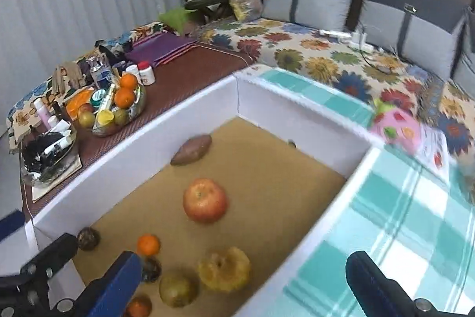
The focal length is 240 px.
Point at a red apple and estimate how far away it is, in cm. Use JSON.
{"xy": [205, 200], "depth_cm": 34.1}
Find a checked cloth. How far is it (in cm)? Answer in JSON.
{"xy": [388, 266], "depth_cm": 30.6}
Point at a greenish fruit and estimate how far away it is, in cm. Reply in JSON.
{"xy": [179, 289], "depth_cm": 27.6}
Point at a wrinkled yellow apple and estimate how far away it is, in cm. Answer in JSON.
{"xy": [224, 268], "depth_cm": 27.9}
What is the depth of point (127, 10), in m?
2.088
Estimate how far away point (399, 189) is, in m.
0.386
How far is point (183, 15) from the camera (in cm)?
122.4
